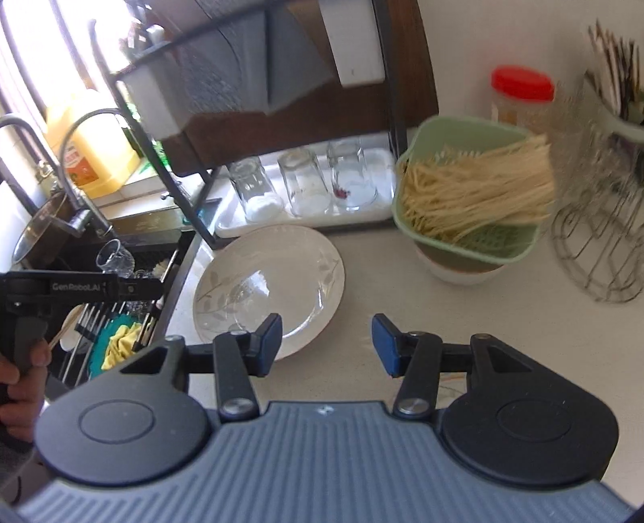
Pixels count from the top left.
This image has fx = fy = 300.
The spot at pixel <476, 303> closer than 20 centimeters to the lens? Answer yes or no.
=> no
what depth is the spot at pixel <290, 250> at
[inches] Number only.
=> 14.6
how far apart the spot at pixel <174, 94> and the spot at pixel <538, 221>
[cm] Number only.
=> 37.8
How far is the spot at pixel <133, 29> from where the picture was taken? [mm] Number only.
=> 207
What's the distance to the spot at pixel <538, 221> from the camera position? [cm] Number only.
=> 20.0
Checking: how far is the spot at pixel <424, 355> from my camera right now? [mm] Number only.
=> 77
